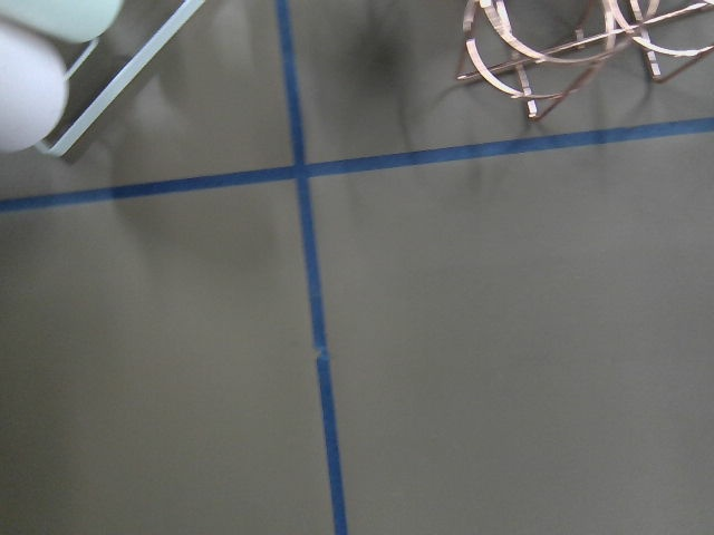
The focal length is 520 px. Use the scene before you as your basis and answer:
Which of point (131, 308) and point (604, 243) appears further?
point (131, 308)

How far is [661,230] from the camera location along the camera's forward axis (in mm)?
366

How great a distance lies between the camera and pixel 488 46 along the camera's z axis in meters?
0.369

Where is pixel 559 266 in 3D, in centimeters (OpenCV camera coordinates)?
(14.4, -0.3, 37.1)

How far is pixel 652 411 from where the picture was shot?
0.370m

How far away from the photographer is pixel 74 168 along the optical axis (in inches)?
15.58

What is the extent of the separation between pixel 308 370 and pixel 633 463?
0.800 feet

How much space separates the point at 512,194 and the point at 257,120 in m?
0.194

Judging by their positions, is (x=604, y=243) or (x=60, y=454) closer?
(x=604, y=243)

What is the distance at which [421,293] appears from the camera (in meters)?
0.379

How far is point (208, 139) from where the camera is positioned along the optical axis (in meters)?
0.387

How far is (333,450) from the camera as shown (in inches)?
15.26

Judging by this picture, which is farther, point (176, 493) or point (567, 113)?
point (176, 493)

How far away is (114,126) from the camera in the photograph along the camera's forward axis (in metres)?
0.392

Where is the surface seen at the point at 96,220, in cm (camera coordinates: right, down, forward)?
(-19.9, -3.9, 39.5)

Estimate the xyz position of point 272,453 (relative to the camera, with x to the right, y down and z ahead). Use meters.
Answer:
(-0.064, 0.138, 0.391)

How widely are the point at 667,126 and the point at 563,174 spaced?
0.257 feet

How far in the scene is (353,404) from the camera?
0.385 meters

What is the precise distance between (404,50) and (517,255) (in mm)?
169

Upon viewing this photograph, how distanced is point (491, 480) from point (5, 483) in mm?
378

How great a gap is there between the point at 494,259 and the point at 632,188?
10.7 cm
